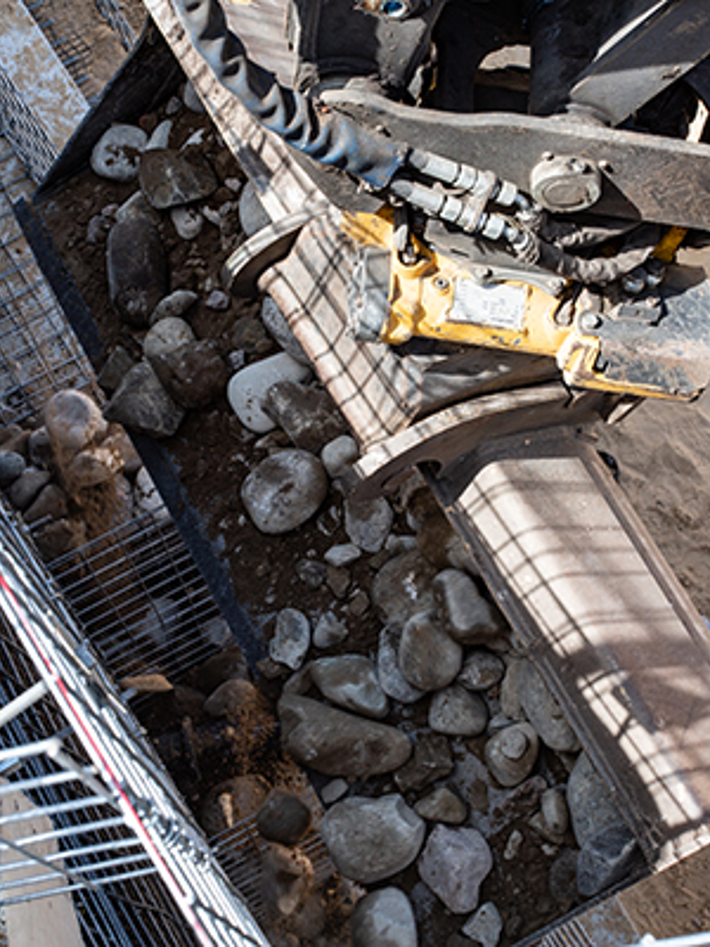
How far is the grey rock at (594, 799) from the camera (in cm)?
367.6
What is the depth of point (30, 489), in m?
5.07
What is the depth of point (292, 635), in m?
4.26
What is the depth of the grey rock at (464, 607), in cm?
390.6
